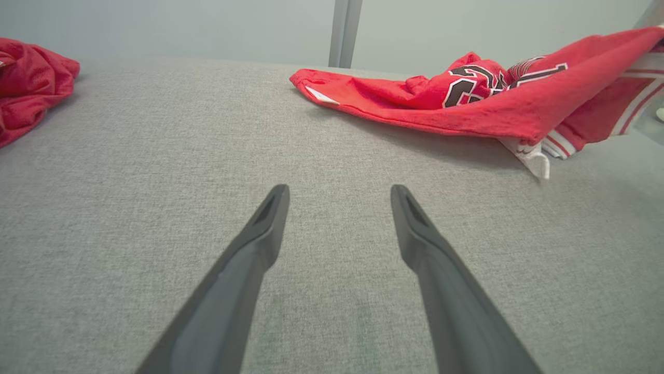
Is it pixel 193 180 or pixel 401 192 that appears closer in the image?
pixel 401 192

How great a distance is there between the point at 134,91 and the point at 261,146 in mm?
177

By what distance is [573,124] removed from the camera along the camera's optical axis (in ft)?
0.89

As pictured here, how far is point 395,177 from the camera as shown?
220mm

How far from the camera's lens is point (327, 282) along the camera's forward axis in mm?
154

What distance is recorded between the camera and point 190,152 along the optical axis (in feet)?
0.69

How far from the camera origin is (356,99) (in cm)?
28.8

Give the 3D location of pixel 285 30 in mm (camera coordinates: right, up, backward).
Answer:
(-119, 384, -650)

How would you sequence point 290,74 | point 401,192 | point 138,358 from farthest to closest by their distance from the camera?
point 290,74
point 138,358
point 401,192

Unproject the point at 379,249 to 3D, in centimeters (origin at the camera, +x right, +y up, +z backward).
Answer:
(3.3, -4.8, -17.3)

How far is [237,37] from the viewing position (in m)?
0.64

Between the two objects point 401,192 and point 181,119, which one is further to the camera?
point 181,119

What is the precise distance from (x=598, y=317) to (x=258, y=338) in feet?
0.75

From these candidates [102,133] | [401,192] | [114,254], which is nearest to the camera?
[401,192]

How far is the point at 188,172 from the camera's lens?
0.640ft

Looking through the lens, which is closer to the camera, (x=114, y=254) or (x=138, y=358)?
(x=138, y=358)

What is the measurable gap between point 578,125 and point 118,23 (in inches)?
35.32

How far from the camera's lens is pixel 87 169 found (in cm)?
18.5

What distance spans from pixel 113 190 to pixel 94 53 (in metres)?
0.69

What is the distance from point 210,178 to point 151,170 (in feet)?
0.15

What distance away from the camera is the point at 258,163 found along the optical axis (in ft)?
0.69

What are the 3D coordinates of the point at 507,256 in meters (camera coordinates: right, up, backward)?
(0.130, -0.057, -0.182)

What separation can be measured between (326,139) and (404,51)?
25.20 inches
